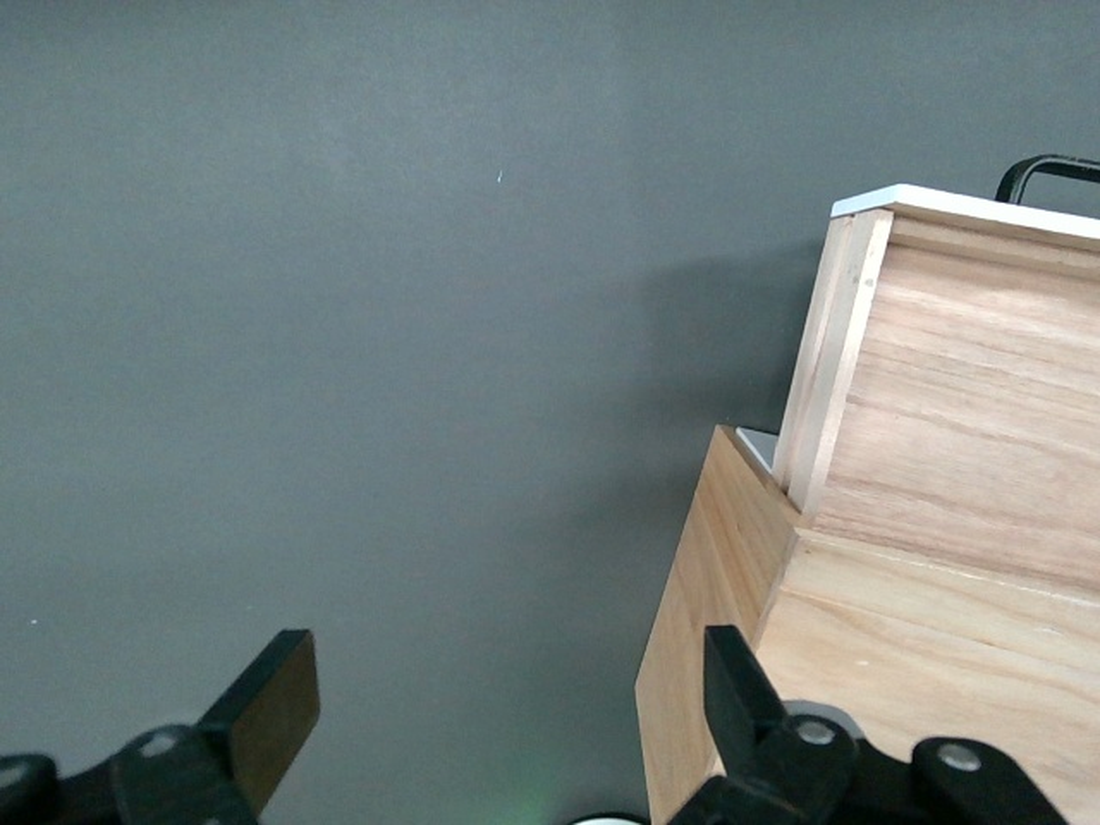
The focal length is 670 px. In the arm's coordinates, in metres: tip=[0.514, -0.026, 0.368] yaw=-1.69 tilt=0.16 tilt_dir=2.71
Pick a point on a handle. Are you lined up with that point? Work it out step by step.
Handle: pixel (1056, 164)
Going straight down, the gripper lands at: (565, 383)
Offset right in the image ≈ 0.265 m
Offset up in the image ≈ 0.141 m
Image right, in the arm's axes = (cos(yaw), sin(yaw)) = (cos(-1.69), sin(-1.69)) = (-0.119, -0.993)
Image up, in the arm's axes = (-sin(yaw), cos(yaw)) = (0.993, -0.119)
Move = offset right × image right + offset up × image up = 0.265 × (-0.119, -0.993) + 0.141 × (0.993, -0.119) = (0.108, -0.280) m
Target = tip + move = (0.514, -0.026) + (0.108, -0.280) = (0.622, -0.306) m
Distance to move = √(0.108² + (-0.280)²) = 0.300 m
Lined up (within 0.02 m)? 0.300 ≥ 0.02, so no
